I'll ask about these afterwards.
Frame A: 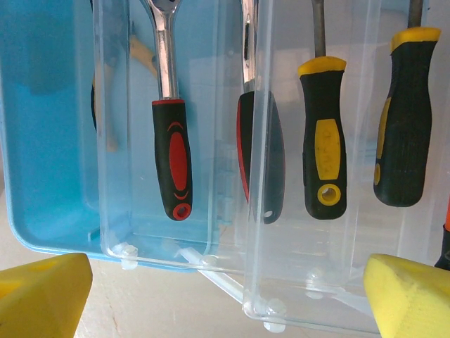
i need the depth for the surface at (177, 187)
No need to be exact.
Estimated at 15 centimeters.

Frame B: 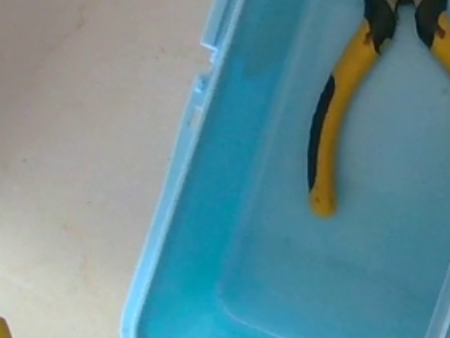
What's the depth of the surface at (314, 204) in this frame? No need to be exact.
It's 26 centimeters away.

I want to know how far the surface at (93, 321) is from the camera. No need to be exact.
Estimated at 31 centimeters.

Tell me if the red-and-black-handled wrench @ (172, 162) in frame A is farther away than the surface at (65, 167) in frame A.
no

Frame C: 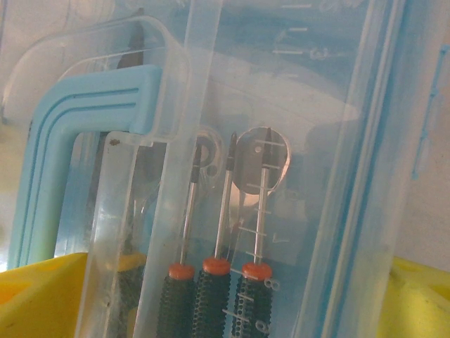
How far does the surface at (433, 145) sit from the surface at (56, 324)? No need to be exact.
Approximately 19 centimeters.

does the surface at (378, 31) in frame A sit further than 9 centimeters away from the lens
yes

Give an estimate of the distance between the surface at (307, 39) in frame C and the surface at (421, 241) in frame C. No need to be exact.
Estimated: 13 centimeters.

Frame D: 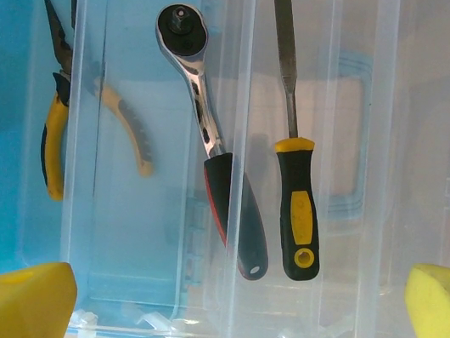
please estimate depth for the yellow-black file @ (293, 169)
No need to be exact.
14 centimeters, roughly.

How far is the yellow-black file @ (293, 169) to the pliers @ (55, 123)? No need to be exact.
They're about 20 centimeters apart.

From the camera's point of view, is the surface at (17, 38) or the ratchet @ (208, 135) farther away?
the surface at (17, 38)

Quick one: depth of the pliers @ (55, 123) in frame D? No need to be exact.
I'd say 25 centimeters.

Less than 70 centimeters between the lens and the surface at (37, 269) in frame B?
yes

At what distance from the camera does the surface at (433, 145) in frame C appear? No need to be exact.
The depth is 15 centimeters.

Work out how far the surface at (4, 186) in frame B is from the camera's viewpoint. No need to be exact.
About 32 centimeters from the camera.

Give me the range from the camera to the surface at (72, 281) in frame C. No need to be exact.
It's 8 centimeters away.

